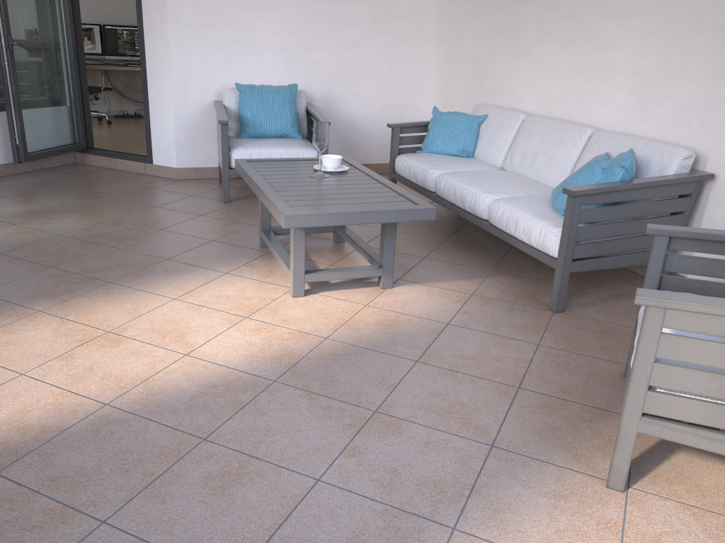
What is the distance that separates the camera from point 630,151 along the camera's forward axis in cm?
318

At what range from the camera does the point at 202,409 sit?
82.1 inches

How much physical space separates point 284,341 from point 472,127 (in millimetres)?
2560

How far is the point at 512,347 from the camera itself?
2616 millimetres

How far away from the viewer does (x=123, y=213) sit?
4.21 metres

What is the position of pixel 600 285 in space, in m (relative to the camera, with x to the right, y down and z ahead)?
(1.27, 0.08, 3.34)

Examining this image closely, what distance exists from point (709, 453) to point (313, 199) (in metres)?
1.85

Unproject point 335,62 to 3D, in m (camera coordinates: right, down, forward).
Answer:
(-0.23, -1.78, 5.33)

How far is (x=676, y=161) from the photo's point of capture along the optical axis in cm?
299

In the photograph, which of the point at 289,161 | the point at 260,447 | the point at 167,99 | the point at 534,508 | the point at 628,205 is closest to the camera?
the point at 534,508

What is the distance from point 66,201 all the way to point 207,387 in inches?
112

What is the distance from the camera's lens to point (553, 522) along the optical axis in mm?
1663

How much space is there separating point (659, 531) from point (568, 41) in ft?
10.4

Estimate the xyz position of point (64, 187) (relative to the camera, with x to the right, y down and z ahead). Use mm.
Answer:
(-2279, -641, 4795)

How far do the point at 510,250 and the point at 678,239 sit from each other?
1633mm

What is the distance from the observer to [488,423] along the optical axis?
209 centimetres

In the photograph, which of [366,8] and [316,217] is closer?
[316,217]

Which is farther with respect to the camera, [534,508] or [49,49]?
[49,49]

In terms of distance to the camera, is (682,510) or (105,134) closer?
(682,510)

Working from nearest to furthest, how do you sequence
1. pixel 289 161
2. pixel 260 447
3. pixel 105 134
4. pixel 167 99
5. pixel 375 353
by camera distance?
pixel 260 447 < pixel 375 353 < pixel 289 161 < pixel 167 99 < pixel 105 134

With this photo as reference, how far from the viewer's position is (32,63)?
4890 mm

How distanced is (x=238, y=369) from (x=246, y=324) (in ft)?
1.29

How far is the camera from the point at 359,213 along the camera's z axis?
272cm
